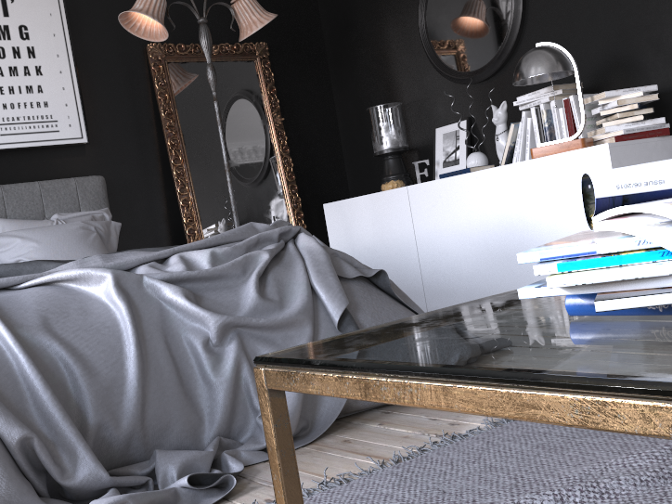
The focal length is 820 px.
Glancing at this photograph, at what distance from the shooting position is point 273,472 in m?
0.93

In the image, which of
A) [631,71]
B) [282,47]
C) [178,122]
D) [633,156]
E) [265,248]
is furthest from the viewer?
[282,47]

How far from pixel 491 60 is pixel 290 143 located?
5.93ft

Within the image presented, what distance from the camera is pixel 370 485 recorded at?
2.18 meters

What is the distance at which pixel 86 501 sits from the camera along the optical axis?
2.43 meters

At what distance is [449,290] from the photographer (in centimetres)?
497

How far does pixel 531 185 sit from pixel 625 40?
98cm

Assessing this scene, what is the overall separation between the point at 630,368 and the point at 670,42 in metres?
4.21

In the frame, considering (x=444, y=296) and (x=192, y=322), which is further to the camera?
(x=444, y=296)

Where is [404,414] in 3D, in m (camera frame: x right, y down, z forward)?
(0.24, 0.58, 2.94)

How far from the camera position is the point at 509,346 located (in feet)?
2.38

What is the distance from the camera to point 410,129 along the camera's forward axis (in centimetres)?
600

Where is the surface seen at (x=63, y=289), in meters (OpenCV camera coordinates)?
(-0.93, 0.13, 2.79)

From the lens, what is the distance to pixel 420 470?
2.25m

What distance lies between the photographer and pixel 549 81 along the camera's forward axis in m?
4.47

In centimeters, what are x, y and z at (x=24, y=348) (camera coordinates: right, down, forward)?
(-95, 29, 248)

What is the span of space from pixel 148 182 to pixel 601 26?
10.1ft

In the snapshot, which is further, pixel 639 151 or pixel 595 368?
pixel 639 151

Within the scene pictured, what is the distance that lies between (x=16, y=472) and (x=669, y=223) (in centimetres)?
198

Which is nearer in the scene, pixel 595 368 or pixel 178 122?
pixel 595 368

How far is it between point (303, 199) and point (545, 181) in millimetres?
2542

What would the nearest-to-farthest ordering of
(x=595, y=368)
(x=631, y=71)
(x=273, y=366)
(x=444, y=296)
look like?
(x=595, y=368)
(x=273, y=366)
(x=631, y=71)
(x=444, y=296)

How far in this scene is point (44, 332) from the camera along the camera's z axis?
2.53 metres
